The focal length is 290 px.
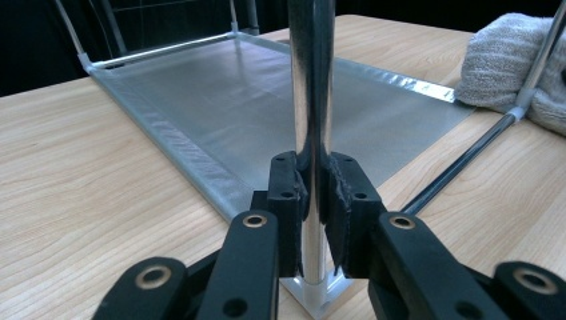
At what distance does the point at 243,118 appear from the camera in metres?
0.295

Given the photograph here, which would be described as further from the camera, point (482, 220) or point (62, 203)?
point (62, 203)

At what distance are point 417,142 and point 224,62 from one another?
31.4 cm

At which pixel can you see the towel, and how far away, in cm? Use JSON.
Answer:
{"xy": [514, 63], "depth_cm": 25.2}

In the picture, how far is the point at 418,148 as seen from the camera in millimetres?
235

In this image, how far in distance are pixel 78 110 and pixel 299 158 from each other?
1.155ft

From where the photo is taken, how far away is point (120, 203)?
0.670 ft

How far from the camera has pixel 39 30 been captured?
3.899 feet

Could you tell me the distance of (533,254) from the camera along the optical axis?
0.154m

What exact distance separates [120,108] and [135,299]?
0.335m

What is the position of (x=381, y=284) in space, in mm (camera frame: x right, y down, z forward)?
(24, 31, 72)

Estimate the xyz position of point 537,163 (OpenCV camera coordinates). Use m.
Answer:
(0.189, 0.002, 0.214)

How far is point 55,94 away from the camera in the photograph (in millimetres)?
382

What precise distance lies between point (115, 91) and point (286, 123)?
0.234 metres

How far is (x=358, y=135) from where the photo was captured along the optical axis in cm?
25.6

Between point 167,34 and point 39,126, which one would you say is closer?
point 39,126

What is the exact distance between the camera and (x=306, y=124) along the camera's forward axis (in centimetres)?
8.2

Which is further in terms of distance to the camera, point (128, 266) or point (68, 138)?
point (68, 138)
